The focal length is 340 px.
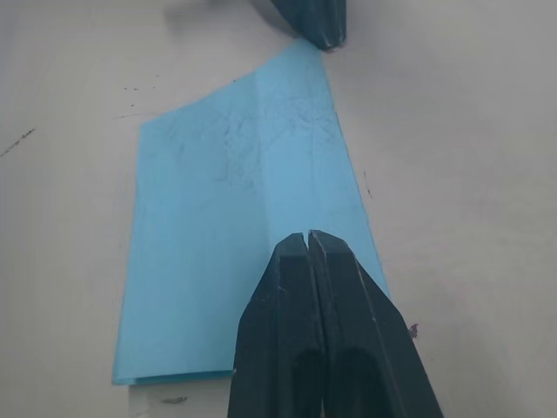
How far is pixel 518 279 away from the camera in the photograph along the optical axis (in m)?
0.099

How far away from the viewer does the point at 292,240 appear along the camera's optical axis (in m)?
0.088

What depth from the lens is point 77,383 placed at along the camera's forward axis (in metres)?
0.092

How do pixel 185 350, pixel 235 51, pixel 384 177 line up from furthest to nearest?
pixel 235 51 → pixel 384 177 → pixel 185 350

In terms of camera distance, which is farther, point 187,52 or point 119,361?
point 187,52

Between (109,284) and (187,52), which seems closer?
(109,284)

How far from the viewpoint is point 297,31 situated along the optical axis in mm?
161

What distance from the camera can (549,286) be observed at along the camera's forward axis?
97mm

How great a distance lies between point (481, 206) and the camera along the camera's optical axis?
0.362 ft

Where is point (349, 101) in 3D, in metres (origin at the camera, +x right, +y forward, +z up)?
(0.028, 0.136, 0.042)

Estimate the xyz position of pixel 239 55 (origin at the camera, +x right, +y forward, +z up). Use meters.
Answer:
(-0.018, 0.157, 0.070)

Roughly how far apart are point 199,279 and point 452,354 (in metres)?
0.072

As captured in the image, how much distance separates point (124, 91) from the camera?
15.0 centimetres

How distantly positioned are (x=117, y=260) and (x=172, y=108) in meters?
0.068

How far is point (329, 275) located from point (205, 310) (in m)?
0.042

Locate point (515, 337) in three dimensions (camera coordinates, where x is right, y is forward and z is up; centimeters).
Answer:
(6.4, 9.1, -3.5)

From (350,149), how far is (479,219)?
4.8cm

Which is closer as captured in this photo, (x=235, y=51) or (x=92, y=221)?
(x=92, y=221)

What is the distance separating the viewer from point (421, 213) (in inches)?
4.31

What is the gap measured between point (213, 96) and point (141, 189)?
5.2cm

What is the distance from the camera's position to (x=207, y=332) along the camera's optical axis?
0.092 m

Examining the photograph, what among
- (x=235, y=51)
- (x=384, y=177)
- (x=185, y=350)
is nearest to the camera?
(x=185, y=350)

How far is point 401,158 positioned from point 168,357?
9.7 cm
